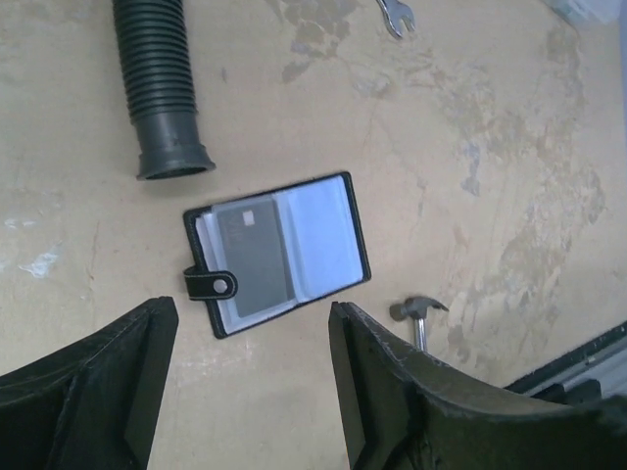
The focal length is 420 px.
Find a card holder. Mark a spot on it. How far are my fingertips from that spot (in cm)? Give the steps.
Where the fingertips would meet: at (251, 307), depth ~ 14.8 cm
Card holder: at (277, 245), depth ~ 34.7 cm
Forward = object depth - fingertip depth = 34.7 - 14.8 = 19.9 cm
Right of the fingertips ~ 1.1 cm
Down from the fingertips ~ -1.9 cm
Distance = sqrt(forward**2 + right**2 + down**2) = sqrt(19.9**2 + 1.1**2 + (-1.9)**2) = 20.0 cm
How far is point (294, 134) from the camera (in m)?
0.362
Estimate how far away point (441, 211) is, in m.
0.446
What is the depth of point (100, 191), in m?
0.292
